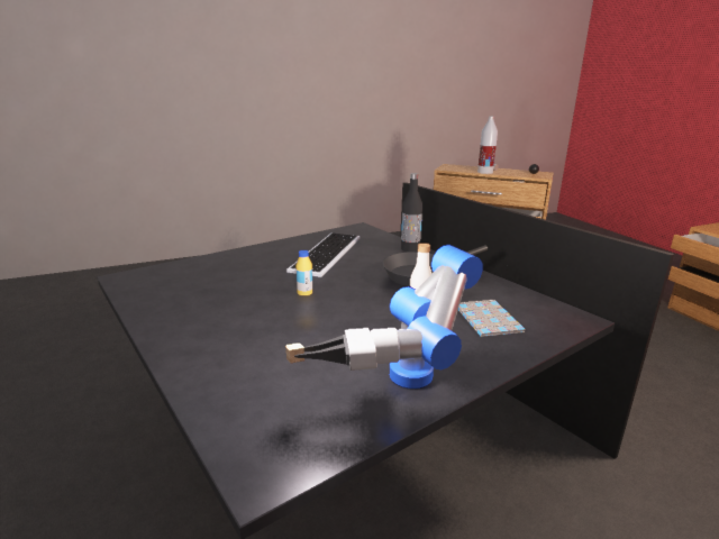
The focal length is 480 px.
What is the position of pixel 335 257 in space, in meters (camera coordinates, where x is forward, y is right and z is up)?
(1.779, -0.090, 0.044)

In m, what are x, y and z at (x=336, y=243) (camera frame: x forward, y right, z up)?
(1.922, -0.093, 0.106)

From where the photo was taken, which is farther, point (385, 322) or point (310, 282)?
point (310, 282)

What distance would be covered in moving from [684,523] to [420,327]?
1252 mm

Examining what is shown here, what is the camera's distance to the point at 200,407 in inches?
39.49

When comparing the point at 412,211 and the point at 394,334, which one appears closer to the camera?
the point at 394,334

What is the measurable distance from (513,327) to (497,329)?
0.052 meters

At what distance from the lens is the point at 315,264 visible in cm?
170.8

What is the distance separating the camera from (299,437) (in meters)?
0.923

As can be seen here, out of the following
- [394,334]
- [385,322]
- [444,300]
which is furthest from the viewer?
[385,322]

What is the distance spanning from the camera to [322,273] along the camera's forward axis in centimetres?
165.0

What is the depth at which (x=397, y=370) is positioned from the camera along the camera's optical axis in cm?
107.5

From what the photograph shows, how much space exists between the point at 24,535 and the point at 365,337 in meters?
1.309

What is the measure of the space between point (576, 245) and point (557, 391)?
0.595m

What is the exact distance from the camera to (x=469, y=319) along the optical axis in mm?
1355

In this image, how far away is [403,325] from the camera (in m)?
1.042

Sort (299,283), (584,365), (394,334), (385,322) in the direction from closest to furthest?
(394,334)
(385,322)
(299,283)
(584,365)

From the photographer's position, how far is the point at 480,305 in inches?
56.37

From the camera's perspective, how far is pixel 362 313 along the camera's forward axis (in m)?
1.398

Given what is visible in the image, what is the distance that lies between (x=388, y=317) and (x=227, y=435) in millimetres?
595

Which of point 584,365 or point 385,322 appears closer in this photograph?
point 385,322

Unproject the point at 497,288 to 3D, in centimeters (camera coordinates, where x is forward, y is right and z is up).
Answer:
(157.7, 45.4, -6.1)

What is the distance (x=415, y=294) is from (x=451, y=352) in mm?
167
